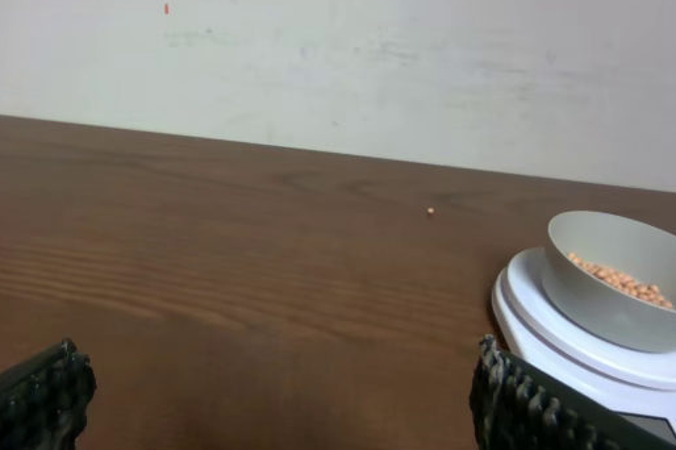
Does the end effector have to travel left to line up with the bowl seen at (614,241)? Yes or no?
no
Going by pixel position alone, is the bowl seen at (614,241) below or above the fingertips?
above
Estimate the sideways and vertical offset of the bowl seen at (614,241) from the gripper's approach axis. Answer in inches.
right 10.5 inches / down 3.7 inches
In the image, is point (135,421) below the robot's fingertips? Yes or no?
yes
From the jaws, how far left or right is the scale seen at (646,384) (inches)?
right 9.2 inches
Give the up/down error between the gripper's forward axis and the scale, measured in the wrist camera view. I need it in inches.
down 5.6 inches
